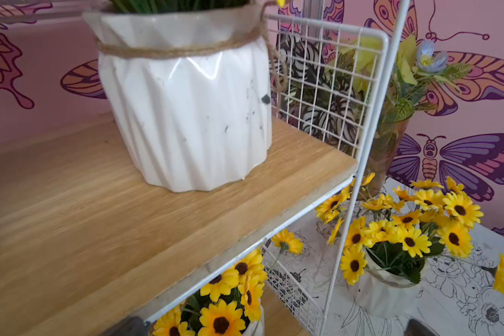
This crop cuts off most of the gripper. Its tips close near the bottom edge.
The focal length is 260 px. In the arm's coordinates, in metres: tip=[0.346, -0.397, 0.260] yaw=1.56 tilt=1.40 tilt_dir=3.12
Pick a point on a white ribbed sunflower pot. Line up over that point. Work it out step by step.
White ribbed sunflower pot: at (191, 107)
Where the gripper would land: (275, 332)
Error right in the picture ≈ -0.039 m
Error up in the picture ≈ 0.066 m
Picture right, in the arm's axes = (cos(yaw), sin(yaw)) = (cos(1.56), sin(1.56)) = (0.011, 1.000)
Picture up, in the arm's axes = (-sin(yaw), cos(yaw)) = (-1.000, 0.011)
Move = error right × picture right + error up × picture up = -0.039 × (0.011, 1.000) + 0.066 × (-1.000, 0.011) = (-0.066, -0.038) m
Goal = tip + move = (0.346, -0.397) + (-0.066, -0.038) = (0.280, -0.435) m
Length of the move = √((-0.066)² + (-0.038)²) = 0.076 m
Lined up already (within 0.02 m)? 0.076 ≥ 0.02, so no
